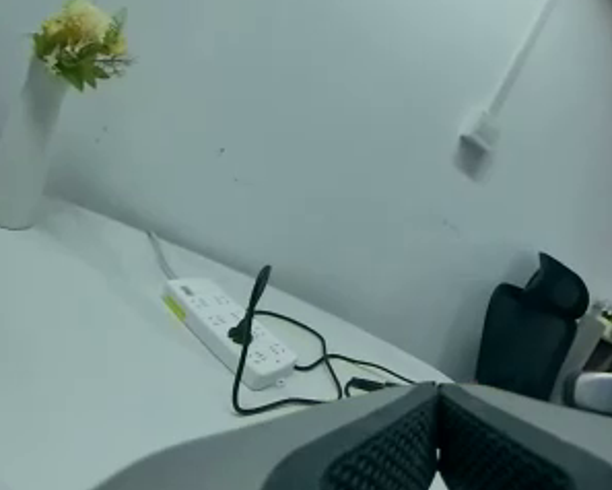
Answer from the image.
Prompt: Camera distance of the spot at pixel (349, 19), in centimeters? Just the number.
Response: 62.1

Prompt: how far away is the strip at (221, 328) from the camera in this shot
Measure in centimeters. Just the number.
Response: 46.9

